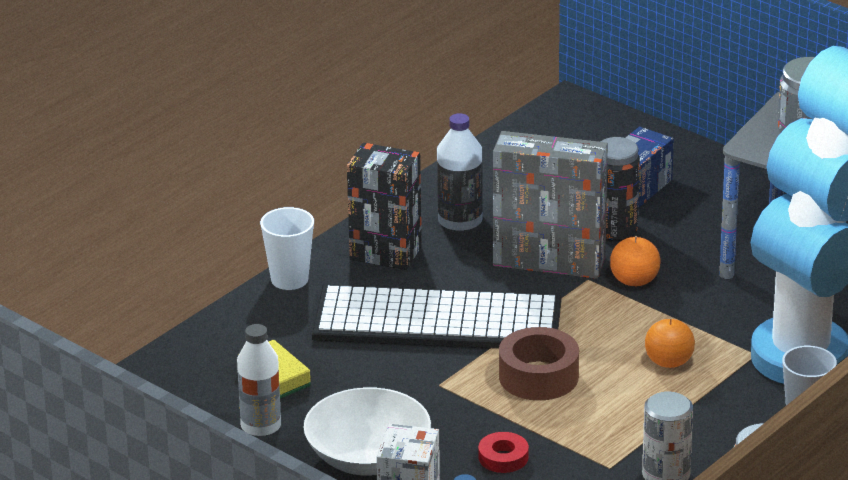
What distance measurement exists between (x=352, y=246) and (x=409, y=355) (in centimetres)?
26.7

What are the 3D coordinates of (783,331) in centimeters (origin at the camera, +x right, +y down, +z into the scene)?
(51.3, 13.1, 449.6)

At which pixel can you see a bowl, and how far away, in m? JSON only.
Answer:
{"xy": [359, 426], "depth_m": 4.420}

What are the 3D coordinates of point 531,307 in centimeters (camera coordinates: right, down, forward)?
(15.9, 10.0, 464.9)

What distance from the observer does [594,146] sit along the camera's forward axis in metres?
4.668

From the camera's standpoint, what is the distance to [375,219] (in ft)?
15.541

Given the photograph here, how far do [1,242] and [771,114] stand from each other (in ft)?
6.222

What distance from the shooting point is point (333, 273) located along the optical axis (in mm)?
4764

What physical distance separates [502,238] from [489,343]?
8.69 inches

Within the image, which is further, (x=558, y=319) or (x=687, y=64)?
(x=687, y=64)

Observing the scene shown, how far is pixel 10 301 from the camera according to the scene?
5.869 metres

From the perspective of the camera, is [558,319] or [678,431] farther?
[558,319]

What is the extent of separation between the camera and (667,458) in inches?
168.43

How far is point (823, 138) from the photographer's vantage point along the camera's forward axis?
4.368m

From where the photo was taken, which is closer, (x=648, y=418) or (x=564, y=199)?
(x=648, y=418)

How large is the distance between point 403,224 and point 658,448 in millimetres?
648

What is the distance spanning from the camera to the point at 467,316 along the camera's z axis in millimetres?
4631

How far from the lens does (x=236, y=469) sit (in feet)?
12.855
